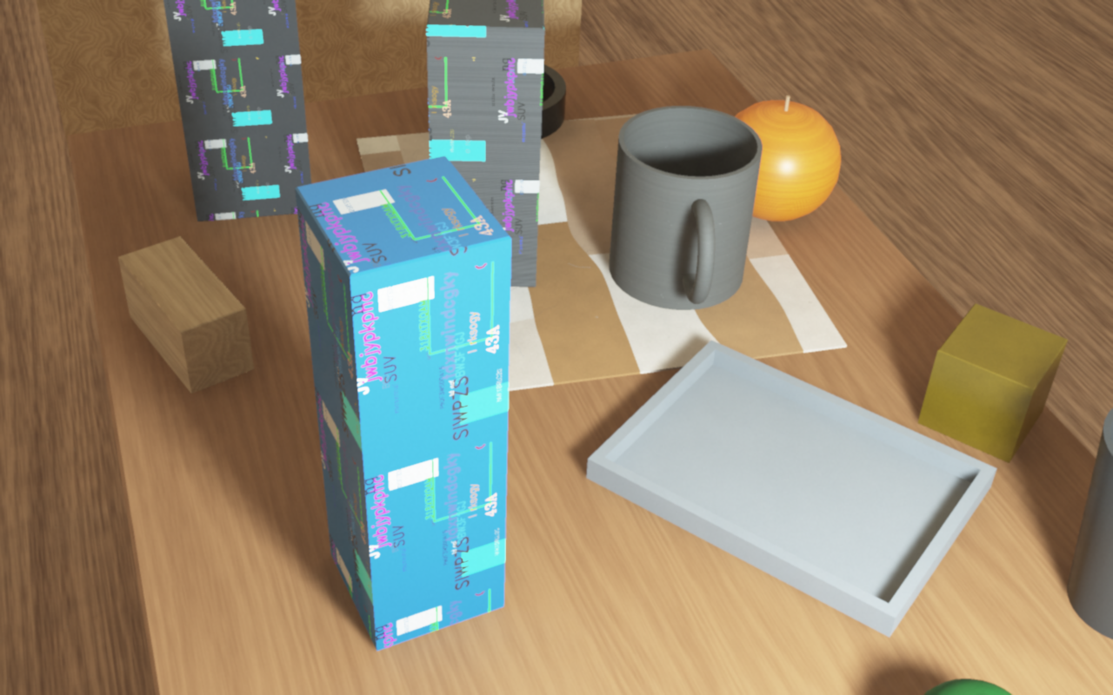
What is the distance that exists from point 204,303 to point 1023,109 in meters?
2.088

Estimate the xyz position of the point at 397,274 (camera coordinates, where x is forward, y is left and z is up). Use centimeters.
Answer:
(50.5, 5.9, 2.7)

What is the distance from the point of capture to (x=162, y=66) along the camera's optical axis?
130.6 centimetres

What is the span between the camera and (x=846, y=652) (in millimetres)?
641

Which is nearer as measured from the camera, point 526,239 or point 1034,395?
point 1034,395

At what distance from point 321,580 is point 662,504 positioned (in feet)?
0.577

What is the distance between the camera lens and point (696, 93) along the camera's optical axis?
106.4 cm

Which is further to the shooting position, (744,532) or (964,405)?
(964,405)

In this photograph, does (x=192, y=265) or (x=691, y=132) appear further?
(x=691, y=132)

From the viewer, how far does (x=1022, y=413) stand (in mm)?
724

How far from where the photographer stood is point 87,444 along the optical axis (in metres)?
1.724

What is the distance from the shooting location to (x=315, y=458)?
730mm

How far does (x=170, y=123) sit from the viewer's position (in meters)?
0.998

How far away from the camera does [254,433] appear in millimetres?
743

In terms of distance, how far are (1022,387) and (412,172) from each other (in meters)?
0.358

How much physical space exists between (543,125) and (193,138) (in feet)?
0.848

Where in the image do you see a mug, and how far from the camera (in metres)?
(683, 206), 0.794 metres

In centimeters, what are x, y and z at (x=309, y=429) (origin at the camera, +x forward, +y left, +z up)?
(74.7, 13.6, -4.5)
